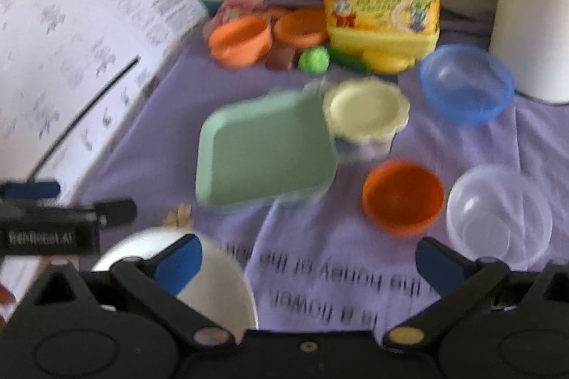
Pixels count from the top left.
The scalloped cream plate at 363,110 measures 9.4 centimeters across.
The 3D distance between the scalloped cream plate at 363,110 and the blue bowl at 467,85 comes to 14.0 centimeters.
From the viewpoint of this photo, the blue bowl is 36.7 centimeters away.
